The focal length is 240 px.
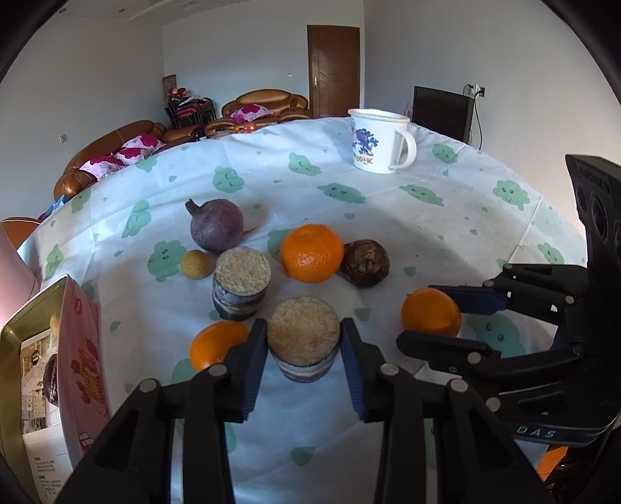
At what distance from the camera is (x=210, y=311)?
0.542 ft

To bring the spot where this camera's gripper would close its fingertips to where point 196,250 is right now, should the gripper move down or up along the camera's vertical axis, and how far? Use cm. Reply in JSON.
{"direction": "up", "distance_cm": 4.7}

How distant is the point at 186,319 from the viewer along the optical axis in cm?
15.9

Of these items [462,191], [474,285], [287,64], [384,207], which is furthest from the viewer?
[287,64]

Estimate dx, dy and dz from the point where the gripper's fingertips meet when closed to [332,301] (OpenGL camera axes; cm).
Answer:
(2.1, 0.9, -3.9)

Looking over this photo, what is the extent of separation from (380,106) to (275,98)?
1.616m

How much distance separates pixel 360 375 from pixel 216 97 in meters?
4.573

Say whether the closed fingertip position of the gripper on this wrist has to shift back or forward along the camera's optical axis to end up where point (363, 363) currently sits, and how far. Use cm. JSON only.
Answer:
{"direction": "back", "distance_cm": 4.7}

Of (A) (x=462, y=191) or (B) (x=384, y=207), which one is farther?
(A) (x=462, y=191)

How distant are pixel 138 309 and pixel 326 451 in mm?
179

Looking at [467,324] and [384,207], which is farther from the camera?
[384,207]

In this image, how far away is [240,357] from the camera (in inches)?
3.44

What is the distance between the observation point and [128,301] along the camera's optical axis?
17.1cm

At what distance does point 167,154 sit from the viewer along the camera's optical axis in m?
0.304

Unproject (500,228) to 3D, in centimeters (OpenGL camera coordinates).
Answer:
(26.2, 5.0, -23.4)

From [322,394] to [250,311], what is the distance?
72 mm

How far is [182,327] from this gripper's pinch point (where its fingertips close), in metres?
0.093

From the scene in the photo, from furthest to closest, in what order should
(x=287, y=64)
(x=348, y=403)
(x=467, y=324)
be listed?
(x=287, y=64) > (x=467, y=324) > (x=348, y=403)

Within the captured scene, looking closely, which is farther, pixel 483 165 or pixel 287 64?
pixel 287 64

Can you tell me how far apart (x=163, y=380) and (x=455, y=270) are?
25.0 centimetres

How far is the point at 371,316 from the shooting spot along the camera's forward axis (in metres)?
0.159

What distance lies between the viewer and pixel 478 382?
0.074m

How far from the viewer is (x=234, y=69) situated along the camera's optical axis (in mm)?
2878

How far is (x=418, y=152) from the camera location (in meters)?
0.374

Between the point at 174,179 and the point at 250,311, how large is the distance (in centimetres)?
27.3

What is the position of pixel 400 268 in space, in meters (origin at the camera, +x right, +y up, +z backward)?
(0.082, -0.003, -0.191)

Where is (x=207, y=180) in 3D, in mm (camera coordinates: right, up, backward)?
(-145, 127, -321)
